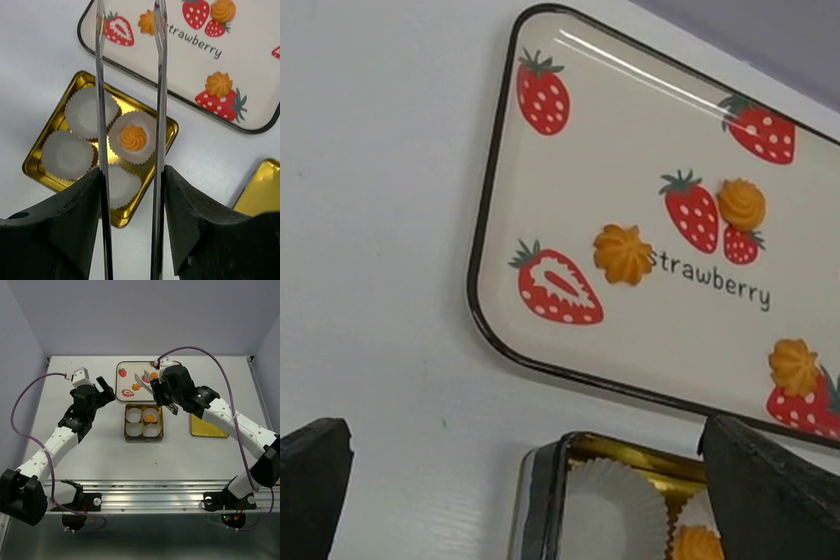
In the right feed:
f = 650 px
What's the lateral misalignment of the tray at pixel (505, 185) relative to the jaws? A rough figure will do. left by 2 cm
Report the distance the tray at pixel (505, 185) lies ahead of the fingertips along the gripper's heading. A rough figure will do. 25 cm
